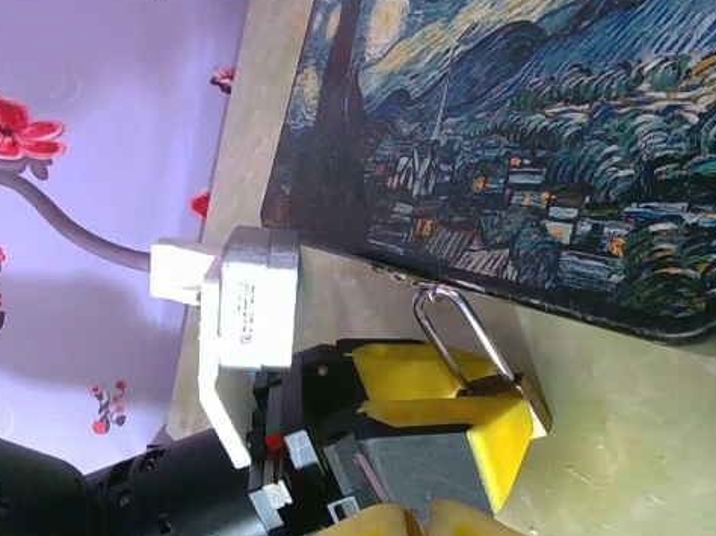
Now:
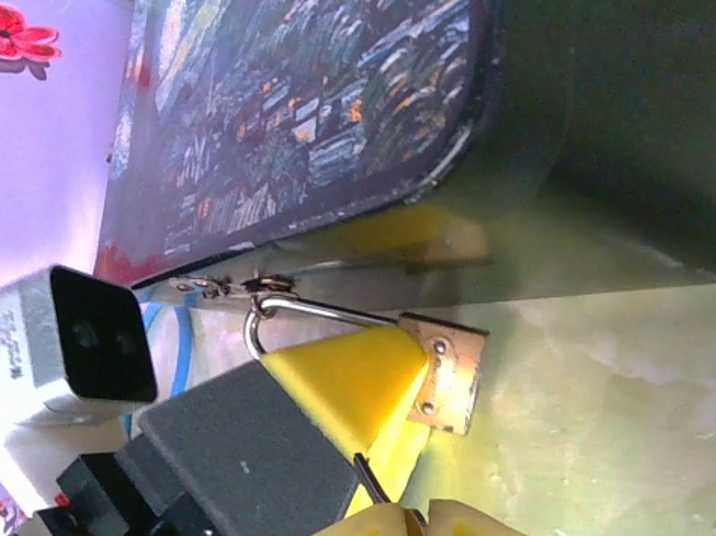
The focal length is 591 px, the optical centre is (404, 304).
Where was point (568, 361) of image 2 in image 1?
[682, 367]
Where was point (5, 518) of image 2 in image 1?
[100, 401]
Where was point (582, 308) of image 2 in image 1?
hidden
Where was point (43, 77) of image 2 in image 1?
out of view
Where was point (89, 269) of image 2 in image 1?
[186, 186]
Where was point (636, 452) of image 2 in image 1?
out of view
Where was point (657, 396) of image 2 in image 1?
out of view
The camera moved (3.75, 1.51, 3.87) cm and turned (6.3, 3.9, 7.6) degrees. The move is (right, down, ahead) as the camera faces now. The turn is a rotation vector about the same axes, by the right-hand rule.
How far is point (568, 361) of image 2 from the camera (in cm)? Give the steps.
Same point in image 1: (682, 367)
Lens distortion: small
With the camera's turn undone = (682, 367) rotated by (-6.3, -3.9, -7.6) degrees = (648, 396)
Parallax in x = 648 − 568 = 80 px
Pixels from centre = 648 − 404 = 244 px
Depth = (focal length × move right − pixels from centre × move ahead) / parallax = (591 × 3.75 − 244 × 3.87) / 80 = (2216.25 − 944.28) / 80 = 1271.97 / 80 = 15.9 cm
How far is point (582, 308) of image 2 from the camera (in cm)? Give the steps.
Same point in image 1: hidden, so can't triangulate
Depth by eye ≈ 15.3 cm
